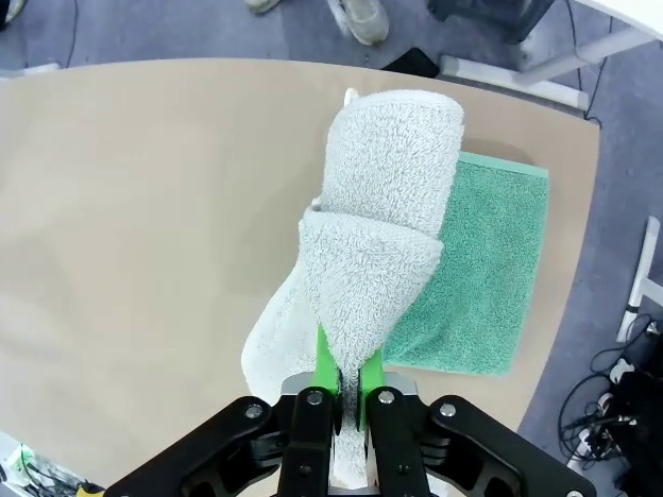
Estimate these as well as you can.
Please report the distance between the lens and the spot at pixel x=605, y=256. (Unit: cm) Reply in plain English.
The estimated depth of the spot at pixel x=605, y=256 from the camera is 115.0 cm.
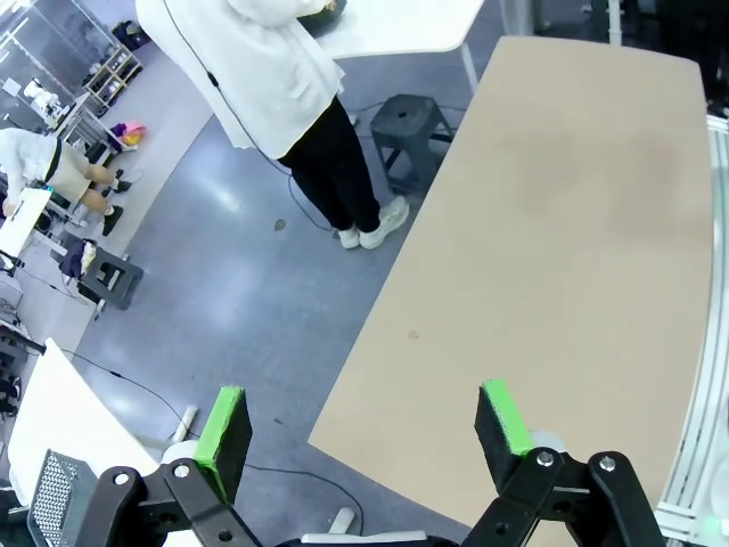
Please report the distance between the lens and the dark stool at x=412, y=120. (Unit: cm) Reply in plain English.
The estimated depth of the dark stool at x=412, y=120 from the camera is 167.3 cm.
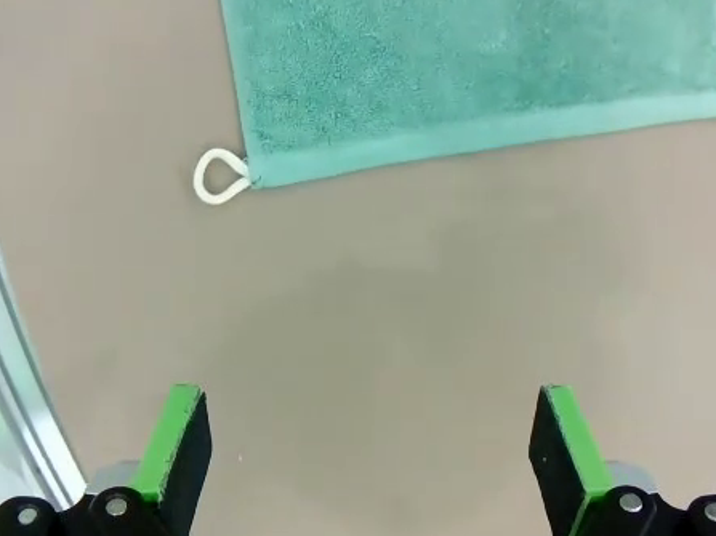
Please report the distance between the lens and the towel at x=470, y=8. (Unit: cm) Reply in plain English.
The estimated depth of the towel at x=470, y=8 from the camera is 29.9 cm.
